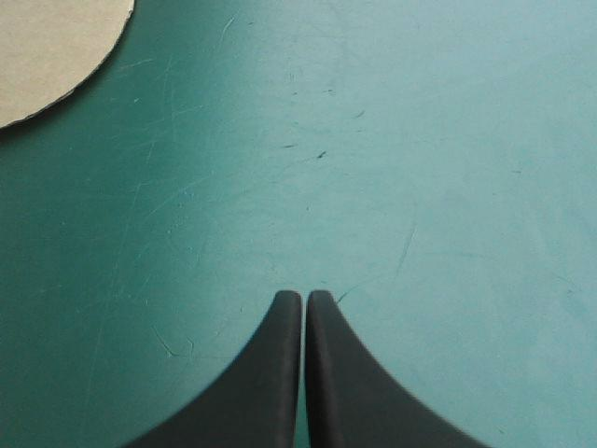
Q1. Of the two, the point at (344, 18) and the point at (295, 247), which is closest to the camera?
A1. point at (295, 247)

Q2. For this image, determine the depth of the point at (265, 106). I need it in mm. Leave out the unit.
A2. 252

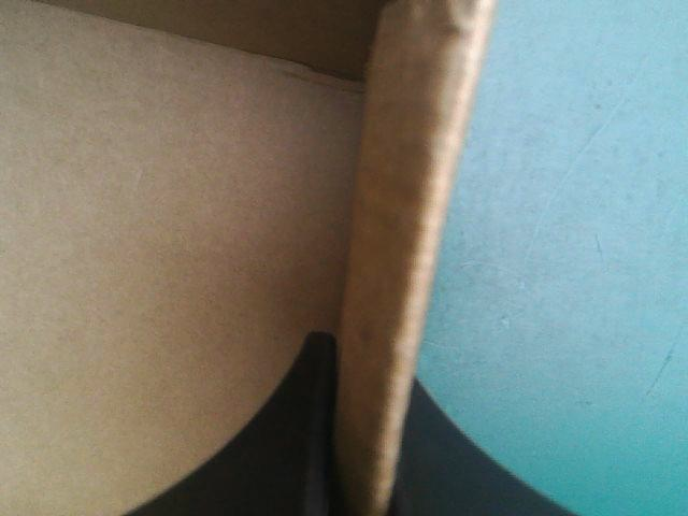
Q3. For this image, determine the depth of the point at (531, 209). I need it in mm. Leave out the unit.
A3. 211

